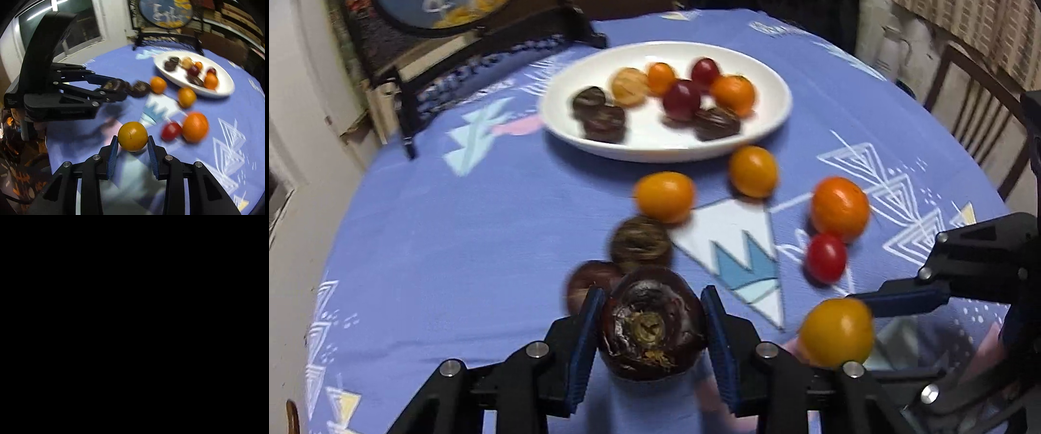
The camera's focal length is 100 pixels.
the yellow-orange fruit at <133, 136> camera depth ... 11 cm
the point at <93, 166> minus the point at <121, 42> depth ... -119 cm
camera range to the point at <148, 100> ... 21 cm
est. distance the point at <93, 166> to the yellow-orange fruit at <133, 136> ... 5 cm
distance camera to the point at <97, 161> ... 7 cm
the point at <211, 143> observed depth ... 13 cm
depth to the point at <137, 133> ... 11 cm
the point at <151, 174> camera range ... 12 cm
